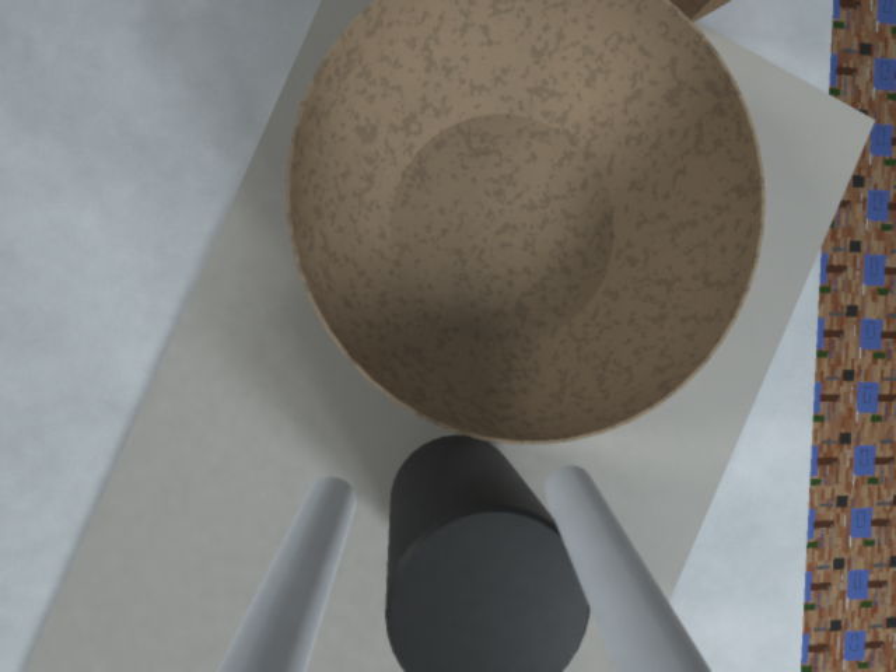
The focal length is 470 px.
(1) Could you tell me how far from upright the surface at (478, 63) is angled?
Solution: 48°
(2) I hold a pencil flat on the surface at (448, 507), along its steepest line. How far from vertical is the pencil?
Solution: 1°
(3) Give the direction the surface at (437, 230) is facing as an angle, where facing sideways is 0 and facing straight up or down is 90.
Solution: 90°
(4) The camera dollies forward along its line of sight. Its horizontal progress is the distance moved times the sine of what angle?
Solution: 6°
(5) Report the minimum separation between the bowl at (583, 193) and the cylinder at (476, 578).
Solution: 11 mm
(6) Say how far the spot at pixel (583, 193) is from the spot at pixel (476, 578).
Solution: 153 mm
